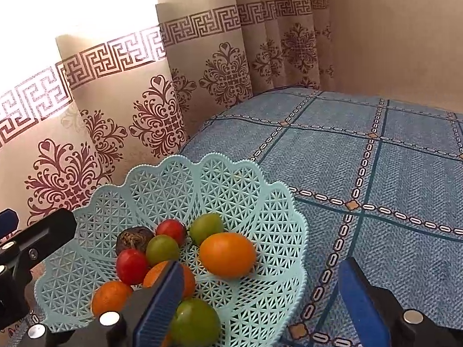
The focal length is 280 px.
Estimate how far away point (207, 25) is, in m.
0.43
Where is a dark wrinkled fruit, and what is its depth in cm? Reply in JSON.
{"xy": [136, 238], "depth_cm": 21.5}
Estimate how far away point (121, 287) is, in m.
0.18
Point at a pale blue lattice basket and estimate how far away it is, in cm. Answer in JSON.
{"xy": [255, 306], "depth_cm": 17.7}
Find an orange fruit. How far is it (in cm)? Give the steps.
Pixel: (227, 256)
Opposite edges: (198, 255), (256, 255)
Apparent size = 256 - 198 = 58 px
Real size ≈ 4.1 cm
Distance = focal length * real size / apparent size = 280 * 4.1 / 58 = 19.8 cm
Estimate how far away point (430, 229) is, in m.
0.21
